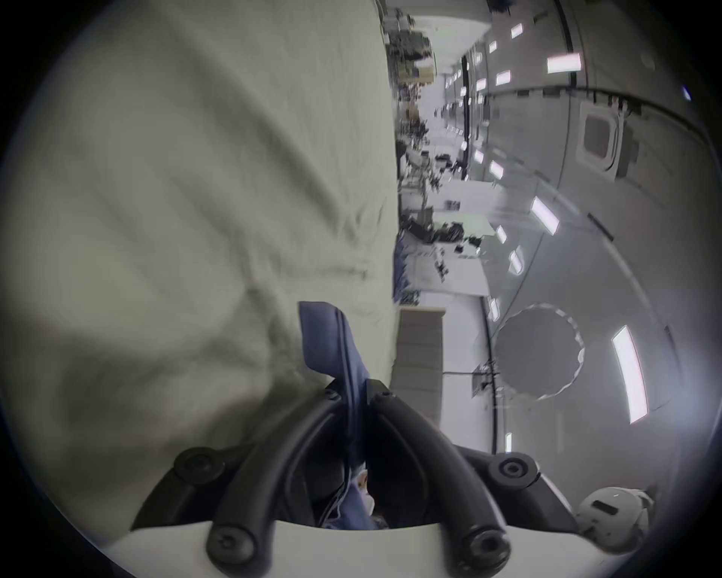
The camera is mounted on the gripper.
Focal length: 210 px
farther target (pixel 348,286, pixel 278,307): pixel 348,286
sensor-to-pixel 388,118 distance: 21.6 inches
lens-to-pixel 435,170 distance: 139.5 inches
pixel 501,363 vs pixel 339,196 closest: pixel 339,196
